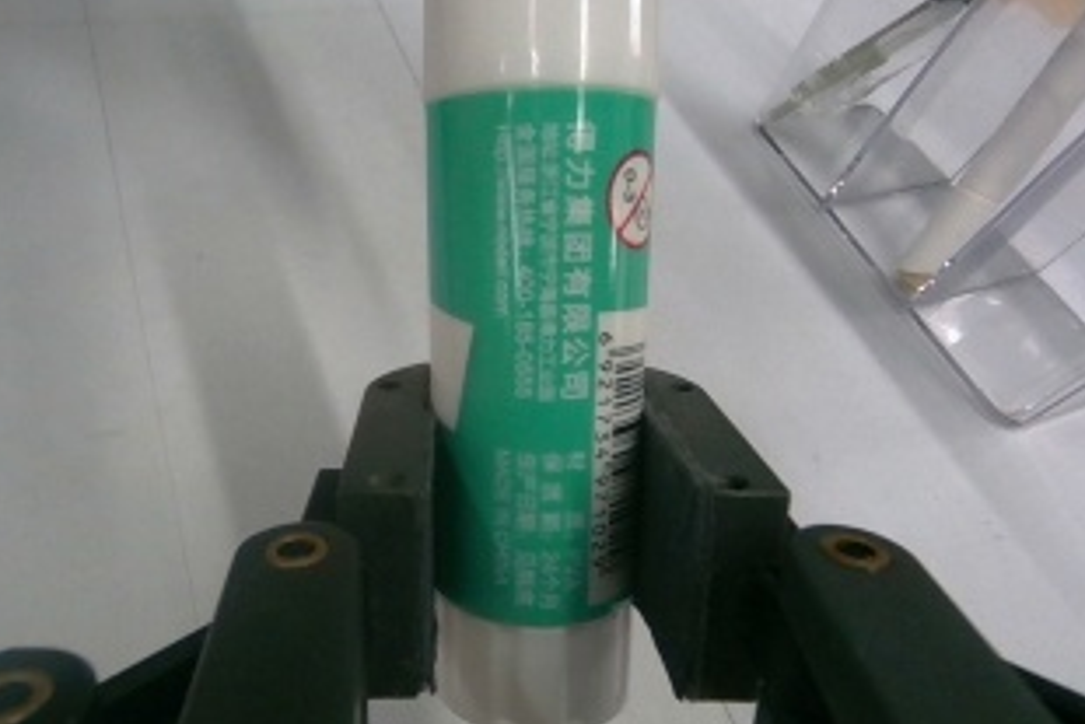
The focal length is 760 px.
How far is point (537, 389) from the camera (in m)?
0.081
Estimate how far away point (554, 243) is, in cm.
7.7
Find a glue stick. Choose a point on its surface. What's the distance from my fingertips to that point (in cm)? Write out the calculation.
Where the fingertips would meet: pixel (520, 445), depth ≈ 11.2 cm
Glue stick: pixel (540, 33), depth ≈ 7.3 cm
Ahead = object depth - fingertip depth = 7.3 - 11.2 = -3.9 cm
Right of the fingertips ≈ -0.1 cm
Down from the fingertips ≈ -4.3 cm
Total distance = √(ahead² + right² + down²) = √((-3.9)² + (-0.1)² + (-4.3)²) = 5.8 cm
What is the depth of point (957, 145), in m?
0.192
